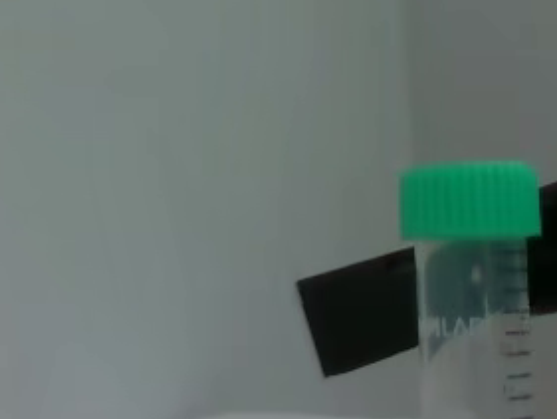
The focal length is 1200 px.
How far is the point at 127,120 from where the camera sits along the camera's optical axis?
0.696 m

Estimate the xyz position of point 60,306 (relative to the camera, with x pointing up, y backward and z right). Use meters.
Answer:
(-0.051, -0.631, -0.114)

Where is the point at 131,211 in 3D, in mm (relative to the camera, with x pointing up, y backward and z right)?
(-1, -697, -85)

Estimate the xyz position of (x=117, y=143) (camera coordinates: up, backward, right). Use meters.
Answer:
(0.037, -0.684, -0.092)

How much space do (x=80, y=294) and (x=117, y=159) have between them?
0.275ft

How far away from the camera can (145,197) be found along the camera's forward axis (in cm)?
71.3

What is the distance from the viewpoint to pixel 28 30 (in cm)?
60.9

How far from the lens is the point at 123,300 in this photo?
688mm

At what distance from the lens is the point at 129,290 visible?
2.281ft

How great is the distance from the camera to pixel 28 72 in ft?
1.995

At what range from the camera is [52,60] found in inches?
24.74

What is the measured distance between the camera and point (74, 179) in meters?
0.644

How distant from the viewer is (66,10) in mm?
641
